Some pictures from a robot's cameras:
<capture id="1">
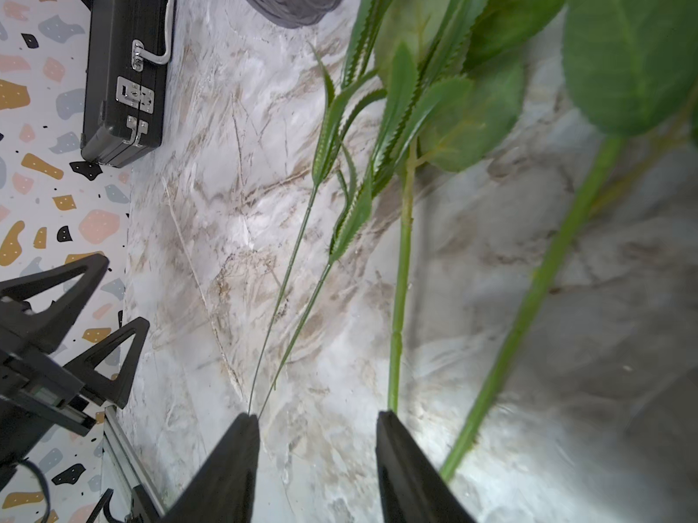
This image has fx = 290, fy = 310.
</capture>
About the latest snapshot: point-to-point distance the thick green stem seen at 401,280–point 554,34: 104 millimeters
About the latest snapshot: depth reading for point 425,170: 147 millimeters
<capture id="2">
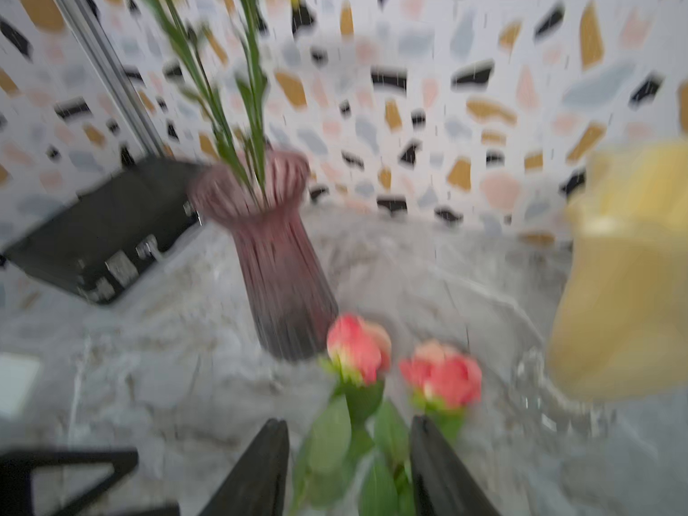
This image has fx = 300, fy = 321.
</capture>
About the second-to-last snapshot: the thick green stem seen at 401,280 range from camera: 138 millimeters
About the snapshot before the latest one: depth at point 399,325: 137 millimeters
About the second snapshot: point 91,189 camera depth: 589 millimeters
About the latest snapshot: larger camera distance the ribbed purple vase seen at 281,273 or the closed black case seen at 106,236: The closed black case
